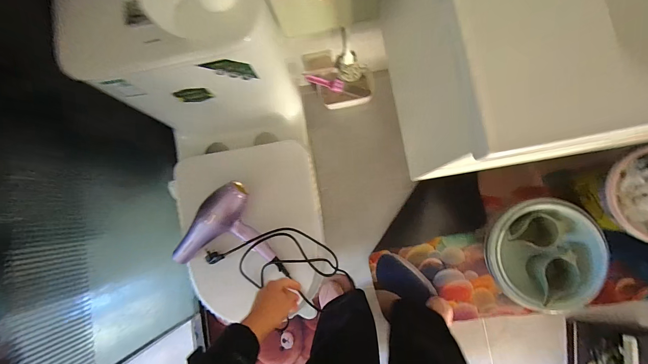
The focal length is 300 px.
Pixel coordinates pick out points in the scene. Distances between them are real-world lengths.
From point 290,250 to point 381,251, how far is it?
52.6 cm

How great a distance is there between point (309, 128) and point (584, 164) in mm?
984

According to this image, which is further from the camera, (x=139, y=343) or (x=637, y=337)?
(x=637, y=337)

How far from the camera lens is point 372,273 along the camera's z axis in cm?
115.0

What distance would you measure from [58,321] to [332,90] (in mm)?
1061

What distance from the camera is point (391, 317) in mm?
1104

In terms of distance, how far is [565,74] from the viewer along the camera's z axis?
927 mm

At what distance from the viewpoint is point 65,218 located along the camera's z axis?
776 millimetres

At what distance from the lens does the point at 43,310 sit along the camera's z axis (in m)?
0.657

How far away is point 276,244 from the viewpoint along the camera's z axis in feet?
2.436

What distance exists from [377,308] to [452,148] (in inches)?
25.89

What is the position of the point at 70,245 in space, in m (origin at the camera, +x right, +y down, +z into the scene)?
(-0.614, 0.155, 0.725)

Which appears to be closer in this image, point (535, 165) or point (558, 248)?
point (558, 248)

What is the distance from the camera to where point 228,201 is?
69.3cm

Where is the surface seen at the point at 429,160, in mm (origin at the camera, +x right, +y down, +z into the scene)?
(287, -59, 815)

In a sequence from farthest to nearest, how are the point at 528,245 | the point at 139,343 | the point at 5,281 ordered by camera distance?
1. the point at 528,245
2. the point at 139,343
3. the point at 5,281

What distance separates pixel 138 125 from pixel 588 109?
1390mm

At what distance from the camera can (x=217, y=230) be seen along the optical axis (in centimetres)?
72.8

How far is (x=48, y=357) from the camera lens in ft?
2.099

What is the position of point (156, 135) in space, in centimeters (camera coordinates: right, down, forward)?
(-56.6, -15.8, 101.5)

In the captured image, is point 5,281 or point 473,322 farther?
point 473,322

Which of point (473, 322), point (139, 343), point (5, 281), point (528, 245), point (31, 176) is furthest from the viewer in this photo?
point (473, 322)

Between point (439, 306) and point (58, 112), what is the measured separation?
1285 mm
